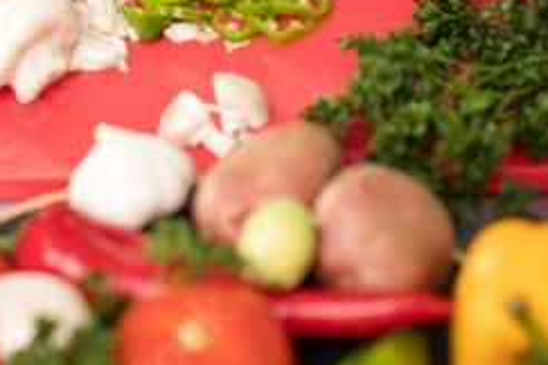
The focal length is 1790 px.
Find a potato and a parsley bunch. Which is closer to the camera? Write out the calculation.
Potato: pixel (264, 174), depth ≈ 89.7 cm
Parsley bunch: pixel (470, 82), depth ≈ 104.1 cm
Comparison: 89.7 < 104.1
Closer: potato
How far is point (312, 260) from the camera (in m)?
0.854
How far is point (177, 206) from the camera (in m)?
0.914
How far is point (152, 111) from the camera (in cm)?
103.8
